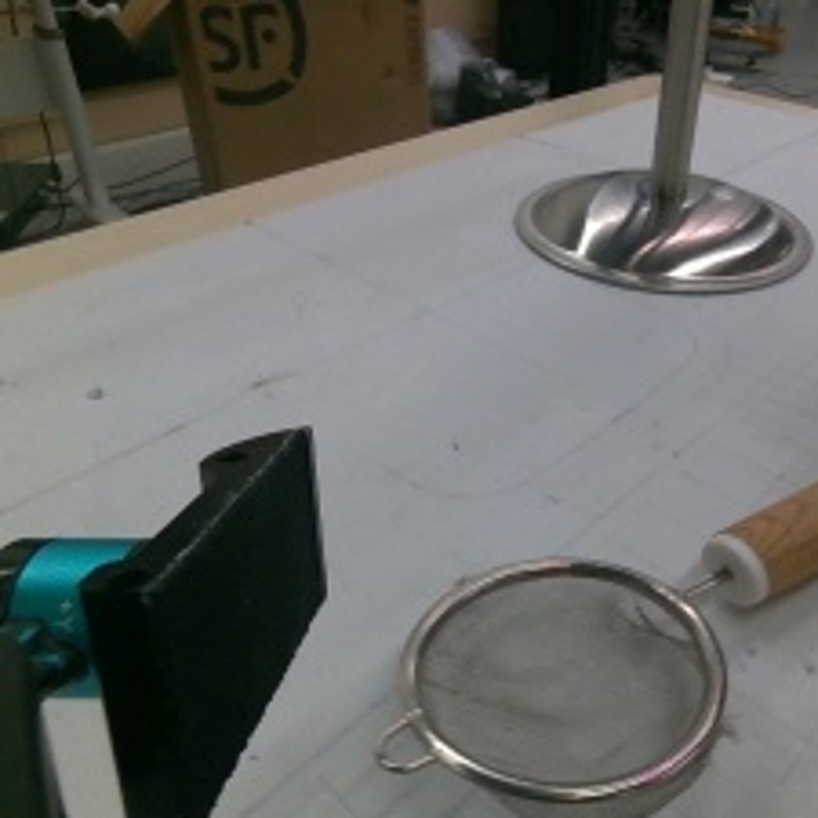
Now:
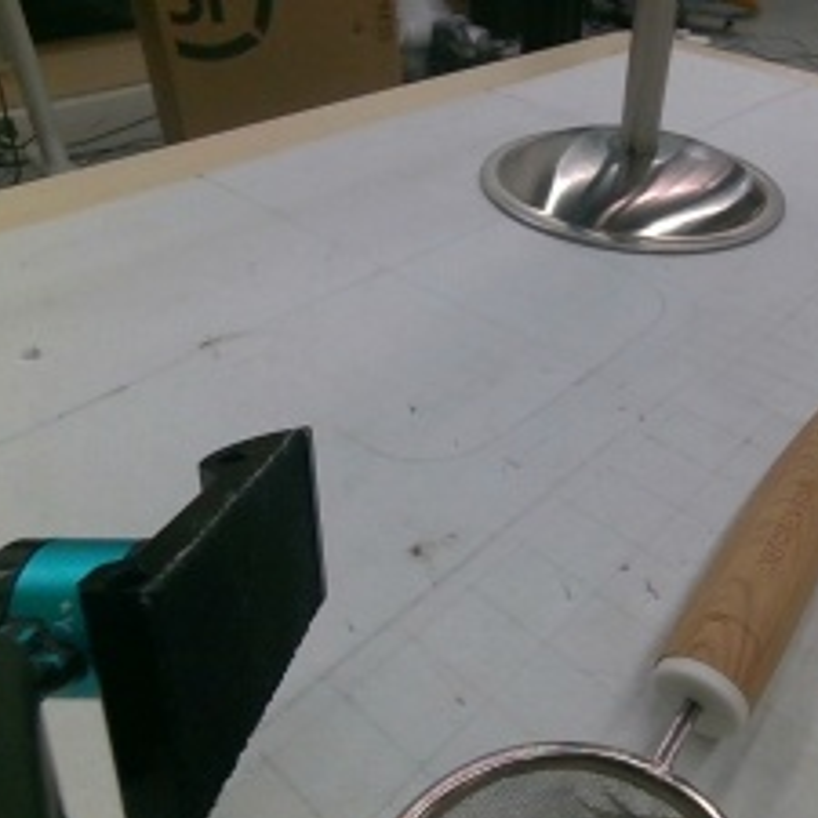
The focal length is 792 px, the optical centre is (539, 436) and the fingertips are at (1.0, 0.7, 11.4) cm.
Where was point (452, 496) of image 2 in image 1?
[496, 530]
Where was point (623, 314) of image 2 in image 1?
[656, 353]
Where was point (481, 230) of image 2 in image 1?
[518, 273]
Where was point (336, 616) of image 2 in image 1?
[386, 644]
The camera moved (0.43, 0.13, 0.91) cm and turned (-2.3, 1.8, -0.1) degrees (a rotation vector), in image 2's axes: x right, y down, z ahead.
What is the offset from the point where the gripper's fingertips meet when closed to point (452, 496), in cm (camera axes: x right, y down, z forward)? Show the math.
Same point in image 1: (496, 530)
Lens distortion: small
Without the rotation = (496, 530) rotated by (2.3, -1.8, 0.1) degrees = (471, 498)
Disparity in x = 471 - 452 = 19 px
Pixels from centre = 471 - 539 = -68 px
Depth = (focal length * move right - pixels from centre * move ahead) / disparity = (792 * 0.43 - (-68) * 0.91) / 19 = (340.56 - (-61.88)) / 19 = 402.44 / 19 = 21.2 cm
Right of the camera = (x - centre x) * depth / focal length = (452 - 539) * 21.2 / 792 = -2.3 cm
Down from the camera = (y - centre y) * depth / focal length = (496 - 436) * 21.2 / 792 = 1.6 cm
Offset = (right, down, depth) - fingertips = (-2.3, 1.6, 21.2) - (1.0, 0.7, 11.4) = (-3.3, 0.9, 9.8) cm
If I closed now, would that point be between the fingertips? no
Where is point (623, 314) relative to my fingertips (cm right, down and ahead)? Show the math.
Same point in image 1: (656, 353)
Lens distortion: small
Without the rotation = (656, 353) rotated by (2.3, -1.8, 0.1) degrees = (631, 321)
Disparity in x = 631 - 623 = 8 px, too small to triangulate
Depth by eye: about 29.7 cm
Right of the camera = (x - centre x) * depth / focal length = (623 - 539) * 29.7 / 792 = 3.1 cm
Down from the camera = (y - centre y) * depth / focal length = (314 - 436) * 29.7 / 792 = -4.6 cm
Offset = (right, down, depth) - fingertips = (3.1, -4.6, 29.7) - (1.0, 0.7, 11.4) = (2.1, -5.3, 18.3) cm
If I closed now, would that point be between the fingertips? no
